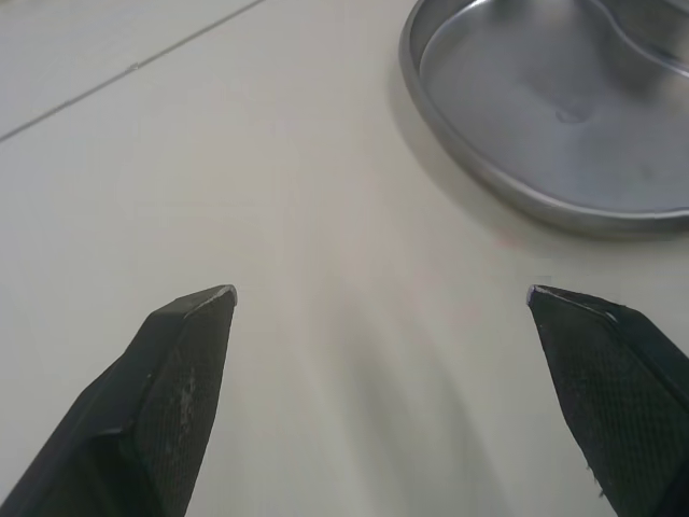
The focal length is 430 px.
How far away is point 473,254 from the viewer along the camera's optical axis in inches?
6.56

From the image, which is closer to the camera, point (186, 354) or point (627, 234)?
point (186, 354)

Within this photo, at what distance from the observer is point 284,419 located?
0.15 metres

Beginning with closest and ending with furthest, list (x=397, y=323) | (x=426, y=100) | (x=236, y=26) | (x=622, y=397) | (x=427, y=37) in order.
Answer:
(x=622, y=397), (x=397, y=323), (x=426, y=100), (x=427, y=37), (x=236, y=26)

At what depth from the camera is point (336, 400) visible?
15.5 centimetres

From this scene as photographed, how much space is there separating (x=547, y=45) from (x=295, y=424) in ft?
0.70

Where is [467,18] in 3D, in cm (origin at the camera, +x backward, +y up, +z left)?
(-22.8, 13.0, -6.6)

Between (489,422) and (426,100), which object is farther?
(426,100)

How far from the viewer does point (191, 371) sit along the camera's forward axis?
72 mm

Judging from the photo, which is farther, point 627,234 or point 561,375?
point 627,234

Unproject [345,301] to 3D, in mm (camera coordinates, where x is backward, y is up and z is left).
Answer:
(-172, -17, 1)

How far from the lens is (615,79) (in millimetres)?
194

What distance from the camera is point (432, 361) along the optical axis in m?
0.15

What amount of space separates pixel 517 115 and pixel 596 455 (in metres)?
0.16

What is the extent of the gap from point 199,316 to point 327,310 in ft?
0.32

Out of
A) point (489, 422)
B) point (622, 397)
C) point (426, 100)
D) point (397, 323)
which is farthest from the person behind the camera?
point (426, 100)

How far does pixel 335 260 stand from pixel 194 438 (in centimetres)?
11.6

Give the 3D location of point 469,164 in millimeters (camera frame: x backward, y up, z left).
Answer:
(-174, 39, -51)

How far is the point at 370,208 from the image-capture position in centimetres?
19.1

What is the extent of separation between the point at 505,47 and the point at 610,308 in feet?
0.62

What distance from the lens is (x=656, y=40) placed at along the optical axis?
191 millimetres

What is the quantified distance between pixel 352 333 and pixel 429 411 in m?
0.04

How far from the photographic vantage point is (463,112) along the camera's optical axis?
0.671 ft
